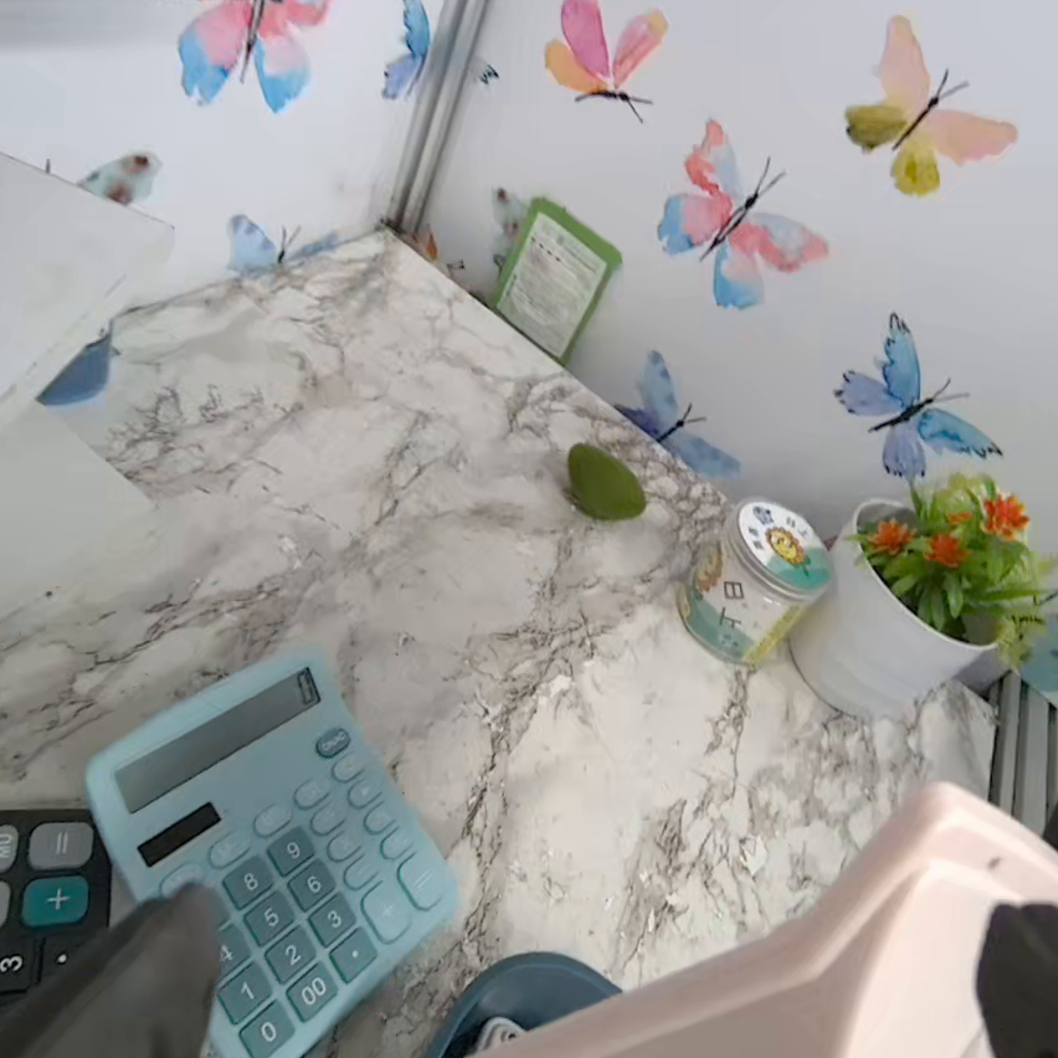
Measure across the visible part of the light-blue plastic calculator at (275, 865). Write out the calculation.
True size ~ 14.6 cm
Edges: (178, 702), (357, 1002)
Apparent size = sqrt((357 - 178)**2 + (1002 - 702)**2) = 349 px
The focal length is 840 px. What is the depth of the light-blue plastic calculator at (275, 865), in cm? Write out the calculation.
Distance from the camera = focal length * true size / apparent size = 840 * 14.6 / 349 = 35.1 cm
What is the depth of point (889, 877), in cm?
13.6
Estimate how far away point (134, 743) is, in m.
0.362
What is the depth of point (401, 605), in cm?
52.7
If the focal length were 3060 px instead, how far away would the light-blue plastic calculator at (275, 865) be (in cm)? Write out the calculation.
Distance from the camera = focal length * true size / apparent size = 3060 * 14.6 / 349 = 128.0 cm
